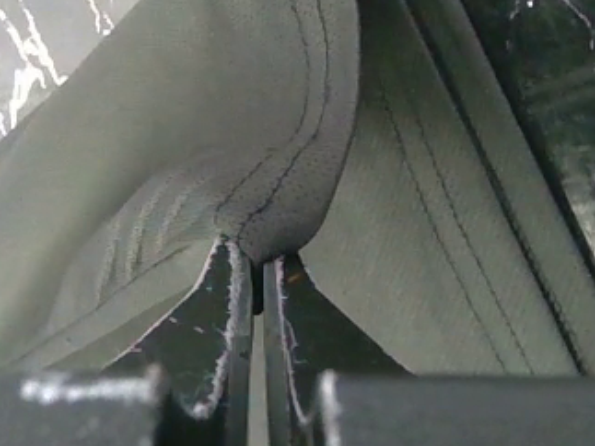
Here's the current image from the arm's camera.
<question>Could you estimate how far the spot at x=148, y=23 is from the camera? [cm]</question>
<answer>Roughly 18 centimetres.</answer>
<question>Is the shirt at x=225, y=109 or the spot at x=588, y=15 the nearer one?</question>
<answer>The spot at x=588, y=15.</answer>
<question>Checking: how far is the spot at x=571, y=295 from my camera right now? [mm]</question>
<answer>Roughly 160 millimetres.</answer>
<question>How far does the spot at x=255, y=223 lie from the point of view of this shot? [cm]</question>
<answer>Roughly 15 centimetres.</answer>
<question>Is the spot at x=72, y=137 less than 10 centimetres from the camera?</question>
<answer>No.</answer>
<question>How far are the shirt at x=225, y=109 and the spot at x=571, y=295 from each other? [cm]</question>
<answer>Roughly 9 centimetres.</answer>
